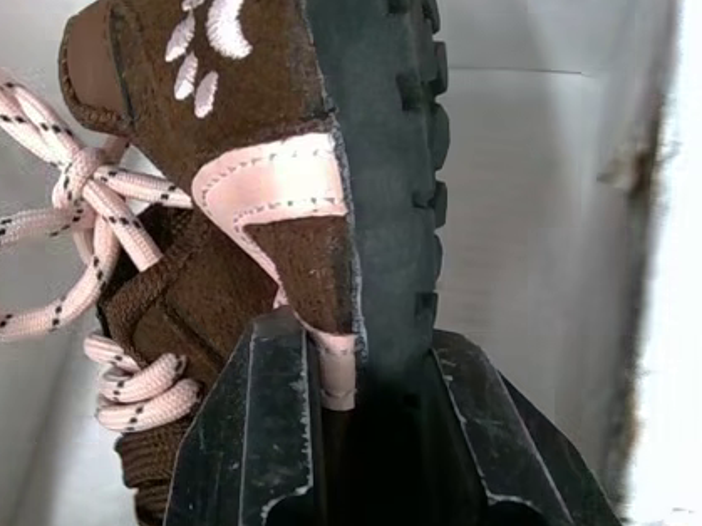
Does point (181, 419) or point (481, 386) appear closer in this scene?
point (481, 386)

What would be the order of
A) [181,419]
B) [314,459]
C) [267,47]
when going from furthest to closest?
[181,419] > [267,47] > [314,459]

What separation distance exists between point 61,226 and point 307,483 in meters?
0.10

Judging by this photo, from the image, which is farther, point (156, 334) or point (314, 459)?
point (156, 334)

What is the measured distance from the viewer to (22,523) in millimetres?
205

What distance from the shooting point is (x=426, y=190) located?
0.267 ft

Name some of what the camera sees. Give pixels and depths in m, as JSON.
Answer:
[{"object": "brown shoe", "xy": [262, 141], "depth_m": 0.084}]

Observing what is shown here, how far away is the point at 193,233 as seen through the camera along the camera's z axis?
121mm

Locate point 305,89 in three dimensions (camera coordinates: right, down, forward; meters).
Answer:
(-0.006, -0.021, 0.081)

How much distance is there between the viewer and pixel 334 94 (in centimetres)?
8.0

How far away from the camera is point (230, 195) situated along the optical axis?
8.8cm

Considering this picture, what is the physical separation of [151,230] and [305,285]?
63 mm

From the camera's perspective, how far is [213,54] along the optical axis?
0.290 ft

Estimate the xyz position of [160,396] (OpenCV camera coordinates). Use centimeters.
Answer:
(-3.4, 2.4, 11.6)

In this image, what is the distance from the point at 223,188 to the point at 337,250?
0.02 m

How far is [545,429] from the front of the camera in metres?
0.07

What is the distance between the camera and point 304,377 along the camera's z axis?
71 millimetres

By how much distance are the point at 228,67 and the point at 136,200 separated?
52mm
